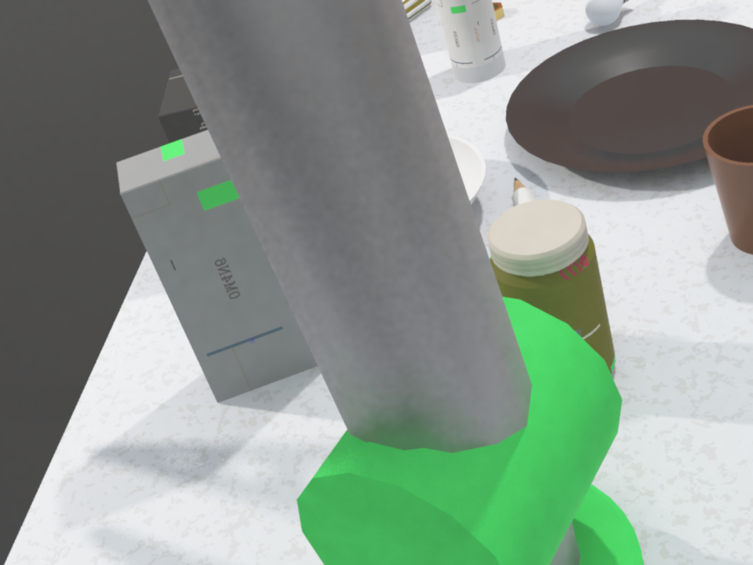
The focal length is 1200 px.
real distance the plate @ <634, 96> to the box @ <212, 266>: 40 centimetres
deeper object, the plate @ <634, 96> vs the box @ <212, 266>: The plate
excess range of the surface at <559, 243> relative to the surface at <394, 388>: 18 centimetres
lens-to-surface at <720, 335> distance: 72 centimetres
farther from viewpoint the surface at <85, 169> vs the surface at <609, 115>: The surface at <85, 169>
